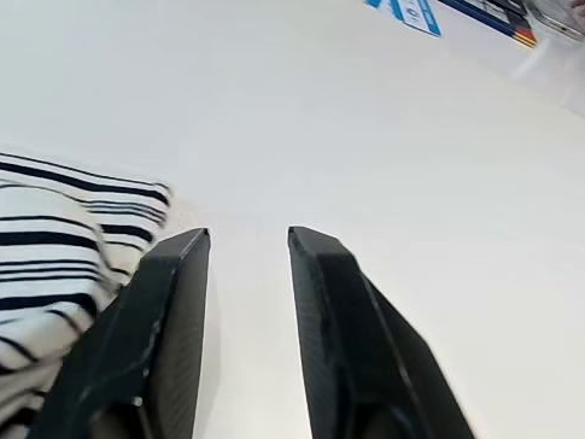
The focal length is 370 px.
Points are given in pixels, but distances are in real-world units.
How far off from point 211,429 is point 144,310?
64 mm

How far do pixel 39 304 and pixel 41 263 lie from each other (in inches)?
0.57

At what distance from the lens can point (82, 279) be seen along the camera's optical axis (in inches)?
4.08

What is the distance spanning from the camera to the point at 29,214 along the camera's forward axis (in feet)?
0.37

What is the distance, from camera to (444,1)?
517 millimetres

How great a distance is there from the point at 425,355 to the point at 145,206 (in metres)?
0.12

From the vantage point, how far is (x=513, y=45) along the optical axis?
510mm

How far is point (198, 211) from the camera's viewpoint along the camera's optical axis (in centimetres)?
15.3

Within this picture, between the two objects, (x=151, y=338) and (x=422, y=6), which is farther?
(x=422, y=6)

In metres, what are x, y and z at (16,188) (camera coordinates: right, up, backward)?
(-0.096, 0.011, -0.118)

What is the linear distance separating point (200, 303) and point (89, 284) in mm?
38

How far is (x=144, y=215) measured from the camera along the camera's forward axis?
14.0cm

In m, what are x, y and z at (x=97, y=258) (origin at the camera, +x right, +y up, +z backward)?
(-0.063, -0.013, -0.112)

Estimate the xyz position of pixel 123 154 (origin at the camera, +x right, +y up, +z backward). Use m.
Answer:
(-0.075, 0.029, -0.156)

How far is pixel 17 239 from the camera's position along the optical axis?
4.14 inches

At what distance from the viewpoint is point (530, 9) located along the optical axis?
0.64m

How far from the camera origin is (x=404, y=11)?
446mm

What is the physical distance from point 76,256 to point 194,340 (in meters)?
0.06

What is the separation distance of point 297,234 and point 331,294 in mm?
29
